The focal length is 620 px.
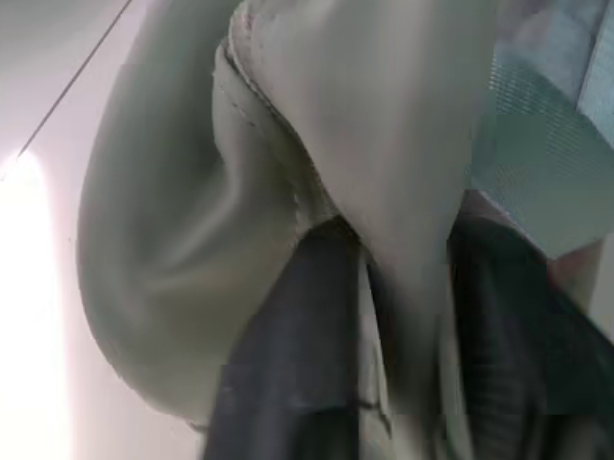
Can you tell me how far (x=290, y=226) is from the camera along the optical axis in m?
0.097

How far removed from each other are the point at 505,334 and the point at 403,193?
0.066 ft

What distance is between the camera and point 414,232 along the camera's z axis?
0.247ft

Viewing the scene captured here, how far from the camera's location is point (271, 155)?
9.2cm

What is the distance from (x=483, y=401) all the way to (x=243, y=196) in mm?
46

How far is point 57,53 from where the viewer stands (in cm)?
33.1

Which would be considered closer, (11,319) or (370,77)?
(370,77)

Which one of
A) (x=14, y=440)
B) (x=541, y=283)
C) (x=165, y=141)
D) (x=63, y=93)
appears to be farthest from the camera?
(x=63, y=93)

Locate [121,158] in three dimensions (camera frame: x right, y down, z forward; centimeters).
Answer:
(-2.9, -1.1, 10.0)

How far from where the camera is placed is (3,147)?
309 mm

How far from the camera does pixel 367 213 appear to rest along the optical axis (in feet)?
0.254

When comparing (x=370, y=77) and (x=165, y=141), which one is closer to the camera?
(x=370, y=77)

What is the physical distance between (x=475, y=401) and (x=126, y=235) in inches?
2.35

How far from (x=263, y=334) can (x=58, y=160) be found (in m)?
0.258

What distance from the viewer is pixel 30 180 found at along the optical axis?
295 mm

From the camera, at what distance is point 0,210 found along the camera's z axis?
0.290m

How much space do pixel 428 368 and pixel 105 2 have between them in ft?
1.060

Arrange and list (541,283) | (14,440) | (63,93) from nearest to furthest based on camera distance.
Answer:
(541,283) → (14,440) → (63,93)

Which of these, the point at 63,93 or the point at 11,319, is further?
the point at 63,93

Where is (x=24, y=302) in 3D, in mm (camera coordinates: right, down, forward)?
(-116, 30, 264)

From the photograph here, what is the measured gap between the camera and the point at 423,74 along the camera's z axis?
0.236 ft

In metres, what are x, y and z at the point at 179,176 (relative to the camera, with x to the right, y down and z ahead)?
(-0.020, -0.009, 0.101)

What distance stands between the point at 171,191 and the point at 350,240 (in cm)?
3.7
